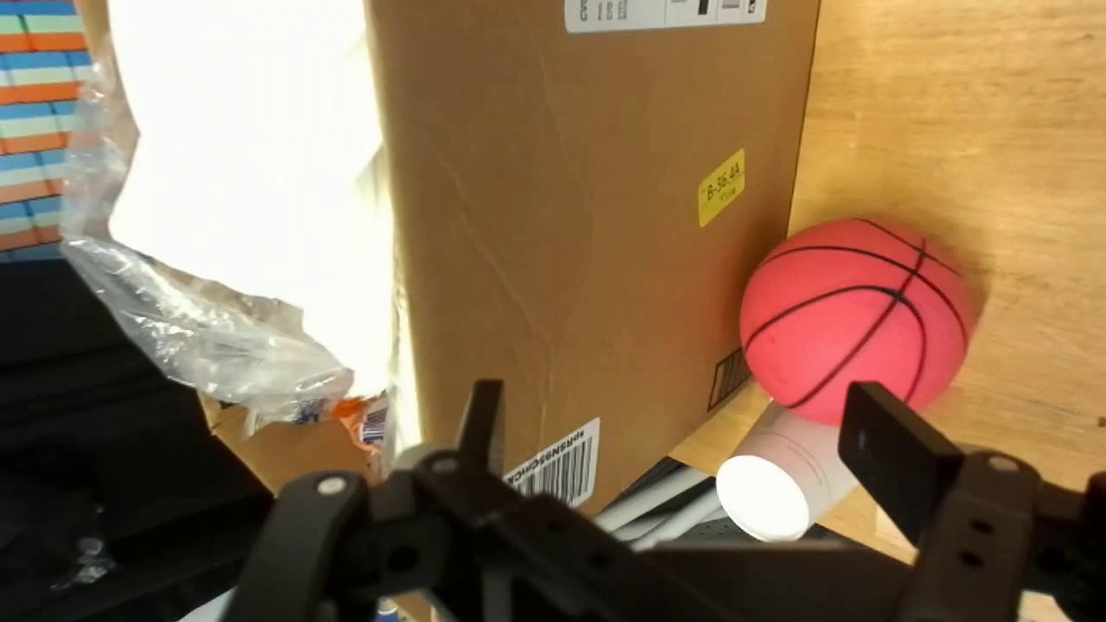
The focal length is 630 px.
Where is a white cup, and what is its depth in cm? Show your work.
Pixel: (791, 475)
Edge pixels: (739, 526), (832, 427)
Apparent span = sqrt((832 - 739)**2 + (526 - 427)**2) = 136 px
Physical span ~ 8.5 cm
Distance from the camera = focal length * physical span / apparent span = 630 * 8.5 / 136 = 39.4 cm
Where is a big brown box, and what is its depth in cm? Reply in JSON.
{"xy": [553, 216], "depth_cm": 25.7}
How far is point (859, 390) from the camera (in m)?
0.15
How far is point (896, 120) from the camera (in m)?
0.37
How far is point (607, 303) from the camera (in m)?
0.31
